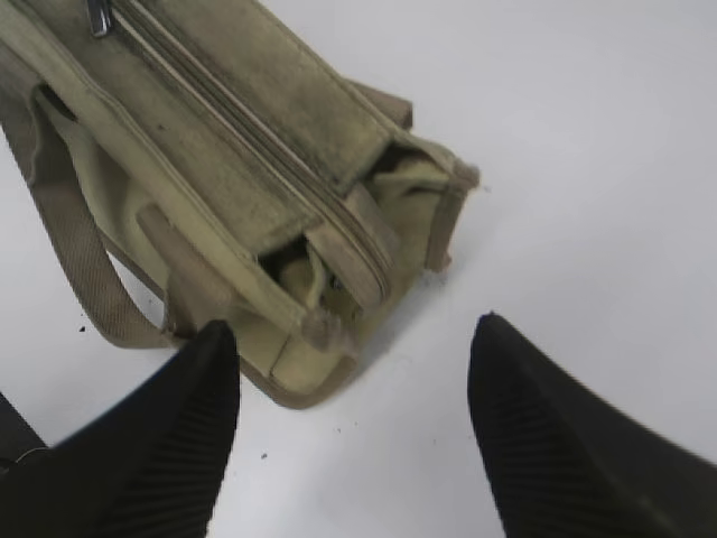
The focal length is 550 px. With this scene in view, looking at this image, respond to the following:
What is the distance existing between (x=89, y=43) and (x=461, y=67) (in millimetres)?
288

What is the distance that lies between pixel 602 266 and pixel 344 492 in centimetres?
22.5

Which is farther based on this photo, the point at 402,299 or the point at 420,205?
the point at 402,299

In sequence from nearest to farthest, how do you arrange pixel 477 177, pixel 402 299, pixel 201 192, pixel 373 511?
pixel 201 192 < pixel 477 177 < pixel 373 511 < pixel 402 299

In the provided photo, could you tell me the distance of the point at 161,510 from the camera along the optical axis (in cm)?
7.8

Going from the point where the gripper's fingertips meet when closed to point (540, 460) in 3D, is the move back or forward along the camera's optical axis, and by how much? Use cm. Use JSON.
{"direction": "back", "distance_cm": 3.9}

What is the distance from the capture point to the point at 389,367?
351 mm

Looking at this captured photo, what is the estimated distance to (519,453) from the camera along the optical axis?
0.092 metres

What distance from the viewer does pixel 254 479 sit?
1.071 feet

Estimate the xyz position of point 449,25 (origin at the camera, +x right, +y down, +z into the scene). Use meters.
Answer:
(0.073, -0.183, 0.452)

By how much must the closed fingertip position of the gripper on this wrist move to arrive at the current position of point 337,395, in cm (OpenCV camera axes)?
(-1.3, 6.6, 22.3)

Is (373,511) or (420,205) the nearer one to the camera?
(420,205)

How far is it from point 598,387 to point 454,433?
0.097 meters

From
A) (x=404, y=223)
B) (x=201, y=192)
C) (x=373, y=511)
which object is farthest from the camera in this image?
(x=373, y=511)

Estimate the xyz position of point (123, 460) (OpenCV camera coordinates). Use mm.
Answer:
(-30, 27, 70)

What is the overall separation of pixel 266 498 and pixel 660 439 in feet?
0.954

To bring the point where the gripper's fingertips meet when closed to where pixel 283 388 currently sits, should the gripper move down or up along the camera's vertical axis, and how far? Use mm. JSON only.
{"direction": "down", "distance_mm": 53}

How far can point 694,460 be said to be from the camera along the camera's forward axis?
70mm

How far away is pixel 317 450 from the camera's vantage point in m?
0.332

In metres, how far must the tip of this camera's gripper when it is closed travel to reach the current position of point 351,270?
0.098

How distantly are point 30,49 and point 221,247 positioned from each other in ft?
0.393

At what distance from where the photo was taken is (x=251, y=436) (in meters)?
0.335

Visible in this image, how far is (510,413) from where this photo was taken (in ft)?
0.313

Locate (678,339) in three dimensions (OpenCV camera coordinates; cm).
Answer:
(20.6, 5.9, 36.0)

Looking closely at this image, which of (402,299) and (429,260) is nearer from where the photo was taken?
(429,260)

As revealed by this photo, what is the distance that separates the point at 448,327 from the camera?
0.361 m

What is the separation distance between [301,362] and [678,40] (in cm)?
39.7
